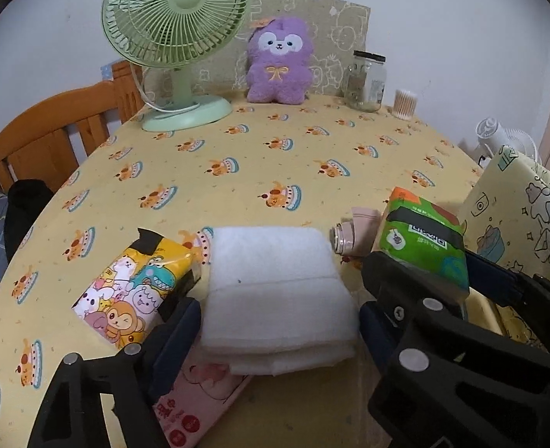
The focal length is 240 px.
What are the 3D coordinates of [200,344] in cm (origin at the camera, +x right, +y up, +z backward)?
(-3.3, -5.3, -9.3)

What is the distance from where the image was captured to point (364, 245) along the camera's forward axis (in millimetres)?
156

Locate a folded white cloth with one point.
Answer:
(276,287)

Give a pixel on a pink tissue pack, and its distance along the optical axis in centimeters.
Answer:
[198, 405], 8.2 centimeters

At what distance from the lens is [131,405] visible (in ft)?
0.135

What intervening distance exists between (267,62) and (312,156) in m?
0.288

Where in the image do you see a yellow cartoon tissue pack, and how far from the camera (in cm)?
(136, 295), 10.5 cm

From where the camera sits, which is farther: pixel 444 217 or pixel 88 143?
pixel 88 143

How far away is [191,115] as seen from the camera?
35.2 centimetres

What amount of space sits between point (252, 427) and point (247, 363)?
0.036 m

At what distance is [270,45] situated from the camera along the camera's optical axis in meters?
0.394

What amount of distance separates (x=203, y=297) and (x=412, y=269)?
0.116 m

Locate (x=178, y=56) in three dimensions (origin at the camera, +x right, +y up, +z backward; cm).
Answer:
(-13.5, 23.7, -25.6)

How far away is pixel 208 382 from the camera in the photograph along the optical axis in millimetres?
90

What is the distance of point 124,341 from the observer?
88 millimetres

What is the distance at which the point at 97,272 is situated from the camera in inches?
5.59

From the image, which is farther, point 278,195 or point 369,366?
point 278,195

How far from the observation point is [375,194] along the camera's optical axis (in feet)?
0.728

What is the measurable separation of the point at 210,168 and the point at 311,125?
0.194m

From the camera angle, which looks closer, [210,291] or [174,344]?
[174,344]
